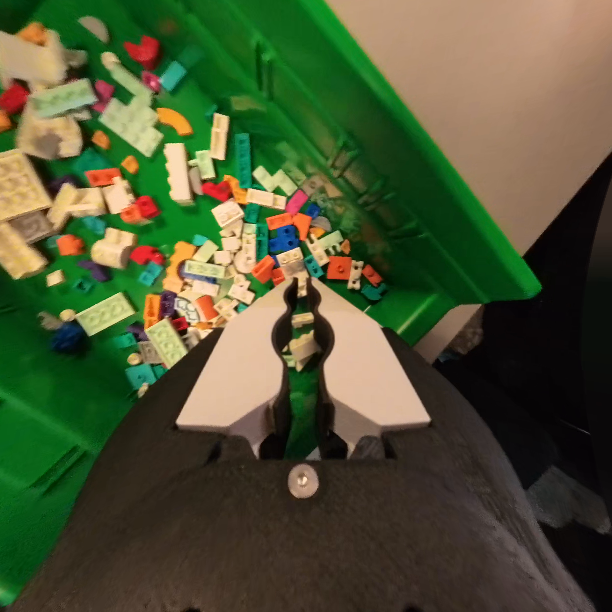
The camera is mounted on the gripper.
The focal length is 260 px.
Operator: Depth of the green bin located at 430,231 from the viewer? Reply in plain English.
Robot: The depth of the green bin located at 430,231 is 11.2 cm.
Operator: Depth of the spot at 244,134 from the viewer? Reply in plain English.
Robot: The depth of the spot at 244,134 is 16.0 cm.
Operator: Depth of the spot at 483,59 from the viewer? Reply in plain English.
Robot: The depth of the spot at 483,59 is 17.7 cm.
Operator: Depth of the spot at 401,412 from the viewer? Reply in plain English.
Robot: The depth of the spot at 401,412 is 6.7 cm.
